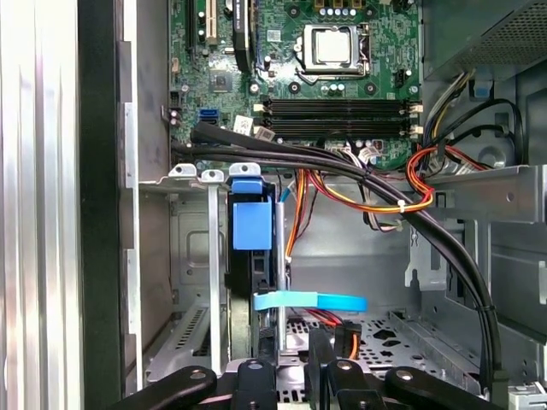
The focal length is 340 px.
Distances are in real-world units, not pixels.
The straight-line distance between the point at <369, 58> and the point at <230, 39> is 0.138 metres.
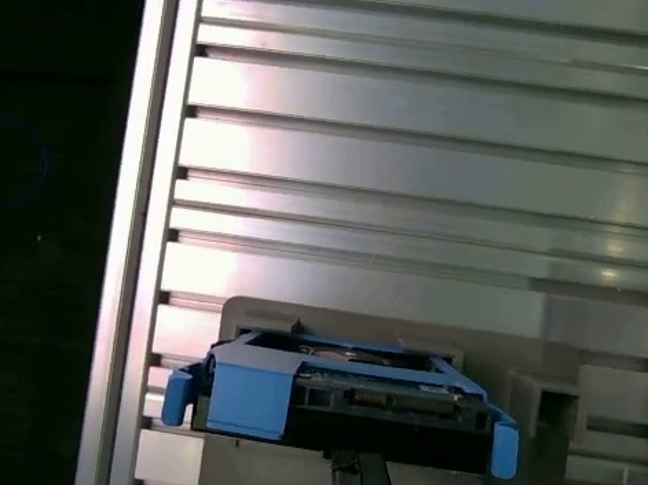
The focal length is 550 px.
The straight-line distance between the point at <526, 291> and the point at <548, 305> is 0.016 metres.
